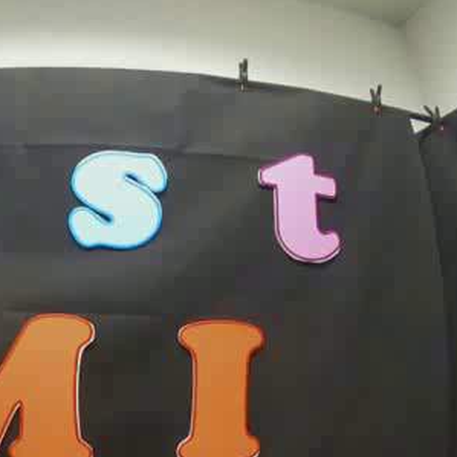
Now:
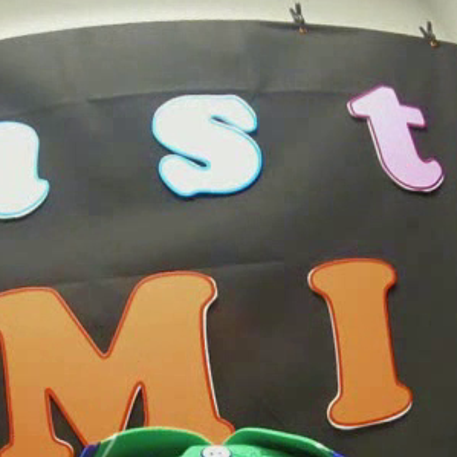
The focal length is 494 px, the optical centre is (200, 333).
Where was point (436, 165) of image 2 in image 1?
[334, 237]
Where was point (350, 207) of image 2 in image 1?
[235, 271]
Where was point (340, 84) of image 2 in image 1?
[259, 150]
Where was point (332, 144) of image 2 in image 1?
[233, 210]
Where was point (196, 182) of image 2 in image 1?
[98, 235]
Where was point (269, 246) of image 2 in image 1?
[149, 301]
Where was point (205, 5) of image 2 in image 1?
[184, 39]
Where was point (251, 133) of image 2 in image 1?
[158, 194]
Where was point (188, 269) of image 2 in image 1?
[74, 313]
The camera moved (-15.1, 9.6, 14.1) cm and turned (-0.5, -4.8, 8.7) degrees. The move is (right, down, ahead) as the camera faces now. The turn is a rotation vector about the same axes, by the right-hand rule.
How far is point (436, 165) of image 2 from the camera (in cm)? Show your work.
Match in image 1: (334, 237)
Lens distortion: too large to triangulate
Estimated depth ≈ 89.7 cm
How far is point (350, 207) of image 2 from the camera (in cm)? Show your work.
Match in image 1: (235, 271)
Lens distortion: too large to triangulate
Estimated depth ≈ 85.7 cm
